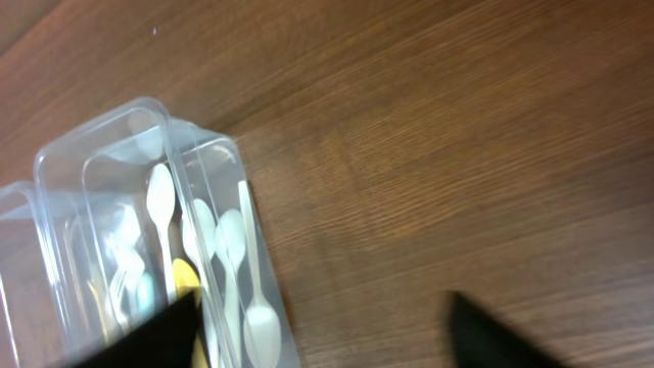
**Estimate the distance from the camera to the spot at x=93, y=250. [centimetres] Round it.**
36cm

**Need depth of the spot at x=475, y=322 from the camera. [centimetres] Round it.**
7cm

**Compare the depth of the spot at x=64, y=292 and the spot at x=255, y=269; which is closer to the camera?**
The spot at x=255, y=269

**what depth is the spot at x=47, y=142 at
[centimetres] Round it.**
38cm

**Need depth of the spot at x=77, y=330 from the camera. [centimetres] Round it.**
37cm

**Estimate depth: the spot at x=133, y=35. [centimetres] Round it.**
34cm

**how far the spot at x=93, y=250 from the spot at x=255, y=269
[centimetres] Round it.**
20cm

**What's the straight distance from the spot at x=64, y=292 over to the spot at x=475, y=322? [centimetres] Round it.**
46cm

